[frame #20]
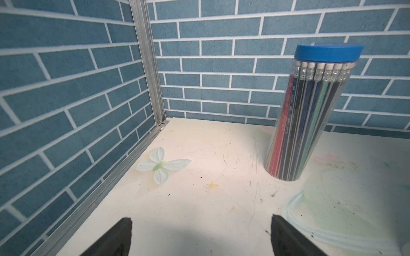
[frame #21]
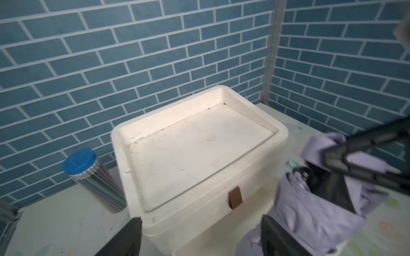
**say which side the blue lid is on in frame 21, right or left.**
left

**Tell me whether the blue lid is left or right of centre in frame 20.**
right

